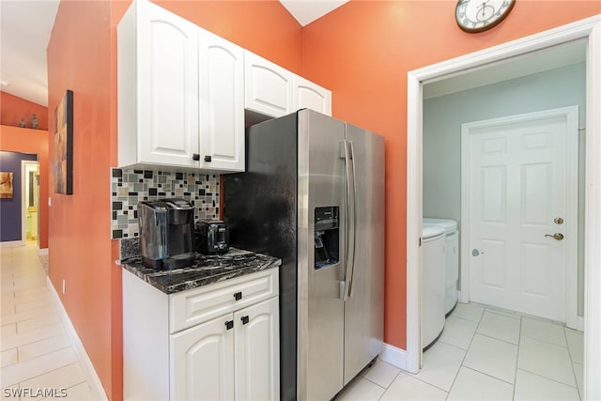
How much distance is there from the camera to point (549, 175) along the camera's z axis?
278cm

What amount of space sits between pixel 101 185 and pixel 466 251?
12.3ft

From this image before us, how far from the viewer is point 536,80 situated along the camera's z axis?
2.83 meters

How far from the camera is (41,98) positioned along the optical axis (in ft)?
17.4

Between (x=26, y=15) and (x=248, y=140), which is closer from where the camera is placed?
(x=248, y=140)

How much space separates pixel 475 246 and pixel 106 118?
3.83 m

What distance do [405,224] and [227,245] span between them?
1310 millimetres

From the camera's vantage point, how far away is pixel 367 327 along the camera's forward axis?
1898 millimetres

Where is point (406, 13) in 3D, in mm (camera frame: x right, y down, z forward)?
(807, -1428, 2031)

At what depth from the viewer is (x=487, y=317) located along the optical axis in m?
2.88

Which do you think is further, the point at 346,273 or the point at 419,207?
the point at 419,207

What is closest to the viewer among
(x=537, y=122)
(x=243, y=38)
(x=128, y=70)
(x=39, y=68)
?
(x=128, y=70)

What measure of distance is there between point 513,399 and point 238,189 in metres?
2.25

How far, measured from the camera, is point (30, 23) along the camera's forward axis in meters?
3.03

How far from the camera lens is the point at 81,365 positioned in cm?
199

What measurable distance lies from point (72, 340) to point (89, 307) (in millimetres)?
798

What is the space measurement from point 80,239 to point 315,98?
218 centimetres

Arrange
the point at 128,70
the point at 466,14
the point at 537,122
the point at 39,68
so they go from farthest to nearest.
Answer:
the point at 39,68 > the point at 537,122 > the point at 466,14 > the point at 128,70

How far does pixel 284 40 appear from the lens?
8.32ft

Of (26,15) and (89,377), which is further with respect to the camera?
(26,15)

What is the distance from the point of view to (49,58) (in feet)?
11.0

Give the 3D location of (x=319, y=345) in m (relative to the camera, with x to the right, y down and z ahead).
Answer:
(0.11, 0.83, 1.52)

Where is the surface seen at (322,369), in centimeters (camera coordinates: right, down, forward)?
(13, 98, 154)
